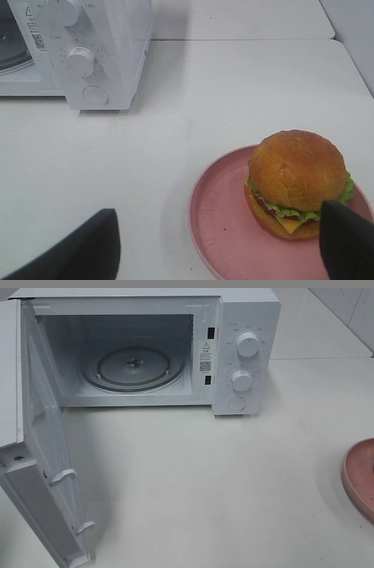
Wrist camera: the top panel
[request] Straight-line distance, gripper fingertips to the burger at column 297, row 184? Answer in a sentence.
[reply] The Euclidean distance from the gripper fingertips to the burger at column 297, row 184 is 230 mm.
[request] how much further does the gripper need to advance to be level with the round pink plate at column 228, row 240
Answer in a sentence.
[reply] Along the gripper's pointing direction, the round pink plate at column 228, row 240 lies ahead of the fingertips by 223 mm.
